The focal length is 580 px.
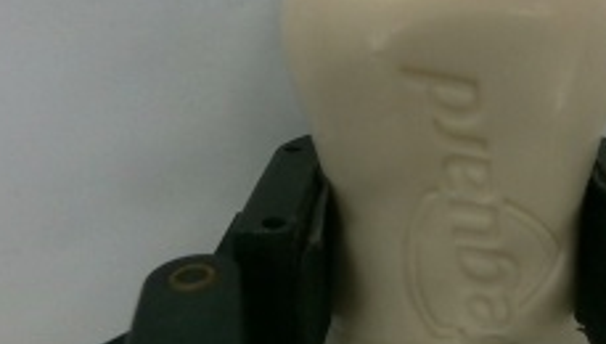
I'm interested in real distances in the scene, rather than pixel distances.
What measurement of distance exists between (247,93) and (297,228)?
4.7 cm

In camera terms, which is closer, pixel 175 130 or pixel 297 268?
pixel 297 268

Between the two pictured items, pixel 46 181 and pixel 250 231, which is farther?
pixel 46 181

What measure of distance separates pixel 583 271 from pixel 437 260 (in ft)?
0.080

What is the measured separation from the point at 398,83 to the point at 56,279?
0.093 meters

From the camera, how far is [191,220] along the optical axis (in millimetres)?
127

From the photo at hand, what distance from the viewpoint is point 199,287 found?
7.1cm

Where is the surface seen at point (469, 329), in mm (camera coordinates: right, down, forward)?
(24, 23, 81)

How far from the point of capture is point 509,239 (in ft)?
0.258

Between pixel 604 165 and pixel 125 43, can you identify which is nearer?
pixel 604 165

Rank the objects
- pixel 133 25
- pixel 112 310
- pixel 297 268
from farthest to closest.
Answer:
pixel 112 310 > pixel 133 25 > pixel 297 268

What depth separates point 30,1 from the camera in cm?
11.2

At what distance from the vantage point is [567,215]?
8.0 cm

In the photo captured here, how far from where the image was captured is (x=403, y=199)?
8.1 centimetres

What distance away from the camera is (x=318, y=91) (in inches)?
3.19

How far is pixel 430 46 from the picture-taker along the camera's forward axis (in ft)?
0.237

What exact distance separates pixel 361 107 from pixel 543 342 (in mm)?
44

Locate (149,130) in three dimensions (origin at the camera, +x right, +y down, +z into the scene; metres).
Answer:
(-0.029, -0.008, 0.119)

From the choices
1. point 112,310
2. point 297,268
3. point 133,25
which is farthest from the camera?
point 112,310

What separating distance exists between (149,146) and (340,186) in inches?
1.95

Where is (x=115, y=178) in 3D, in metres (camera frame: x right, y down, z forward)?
(-0.037, 0.001, 0.123)

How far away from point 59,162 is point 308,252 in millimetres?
67

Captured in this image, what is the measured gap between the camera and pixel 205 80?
115 millimetres
